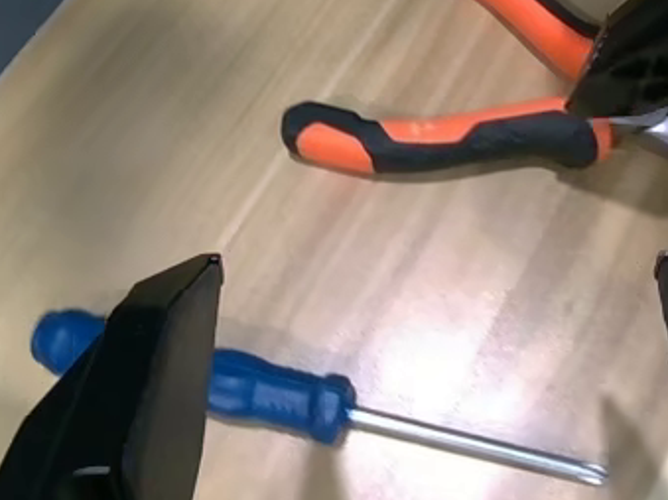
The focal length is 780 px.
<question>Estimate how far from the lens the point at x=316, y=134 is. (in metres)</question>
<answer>0.228 metres</answer>
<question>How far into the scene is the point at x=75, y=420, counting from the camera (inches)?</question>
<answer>3.5 inches</answer>
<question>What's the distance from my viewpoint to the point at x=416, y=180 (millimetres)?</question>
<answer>228 millimetres</answer>
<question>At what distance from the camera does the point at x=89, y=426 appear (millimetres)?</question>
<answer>87 millimetres</answer>
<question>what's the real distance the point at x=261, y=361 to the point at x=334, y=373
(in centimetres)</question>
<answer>2.0 centimetres</answer>
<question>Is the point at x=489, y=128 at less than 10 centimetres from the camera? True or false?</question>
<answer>false</answer>
